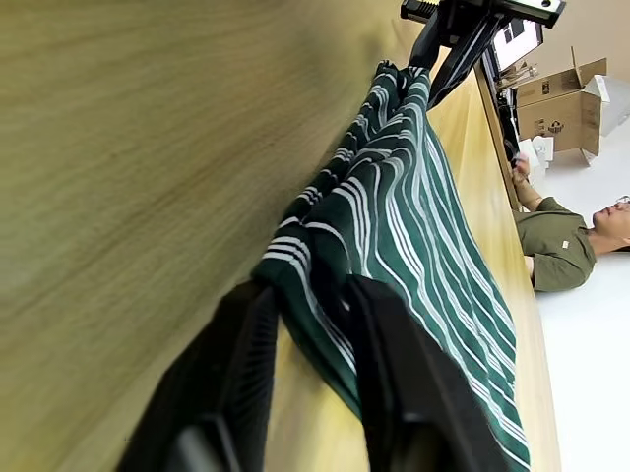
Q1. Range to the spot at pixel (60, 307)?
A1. Around 6.1 centimeters.

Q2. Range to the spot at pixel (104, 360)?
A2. Around 6.5 centimeters.

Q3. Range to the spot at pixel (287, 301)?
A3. Around 9.5 centimeters.

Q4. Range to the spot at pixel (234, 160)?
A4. Around 10.4 centimeters.

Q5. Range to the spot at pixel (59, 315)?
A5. Around 6.0 centimeters.

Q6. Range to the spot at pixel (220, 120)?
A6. Around 10.3 centimeters.

